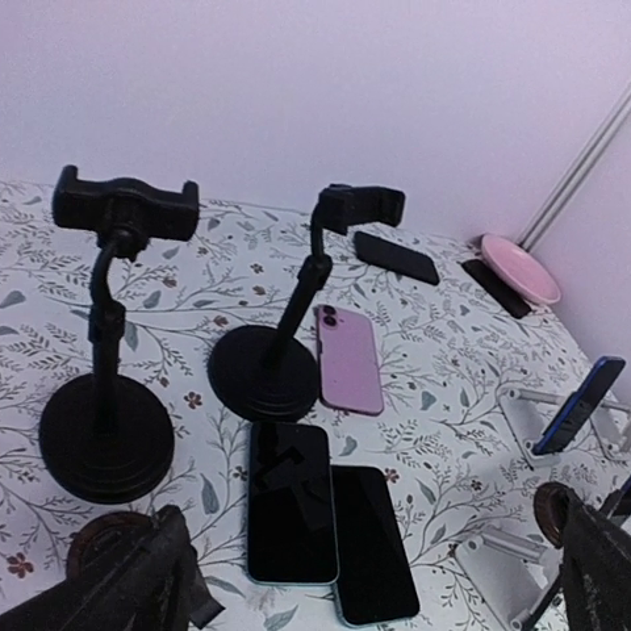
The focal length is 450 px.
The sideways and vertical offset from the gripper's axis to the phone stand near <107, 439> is 0.20 m left and 0.13 m down.
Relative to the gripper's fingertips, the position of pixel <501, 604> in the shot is lower.
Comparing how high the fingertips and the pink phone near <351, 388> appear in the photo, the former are lower.
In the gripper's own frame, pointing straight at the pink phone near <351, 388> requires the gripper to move down.
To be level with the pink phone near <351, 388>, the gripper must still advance 0.32 m.
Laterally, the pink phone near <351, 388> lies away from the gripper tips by 0.03 m left.
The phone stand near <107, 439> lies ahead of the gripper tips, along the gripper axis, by 0.15 m.
